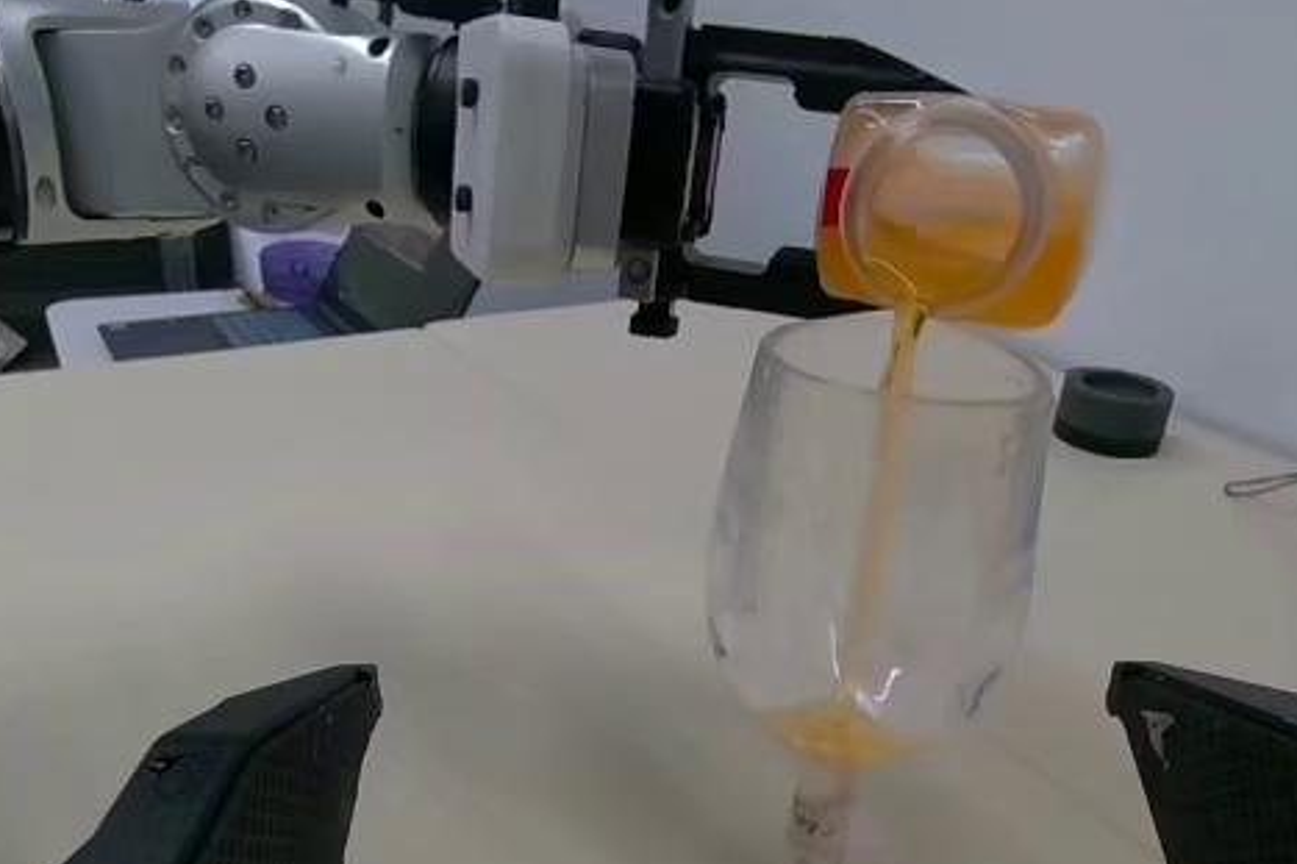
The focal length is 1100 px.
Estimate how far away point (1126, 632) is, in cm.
46.8
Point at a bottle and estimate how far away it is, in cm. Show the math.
Position in the image: (962, 198)
Edge pixels: (826, 186), (1092, 227)
Size in the image = sqrt((1092 - 826)^2 + (227 - 186)^2) = 269 px
Physical size ≈ 5.3 cm
Distance from the camera = focal length * physical size / size in the image = 1100 * 5.3 / 269 = 21.7 cm
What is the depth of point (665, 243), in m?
0.259
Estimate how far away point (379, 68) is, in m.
0.252
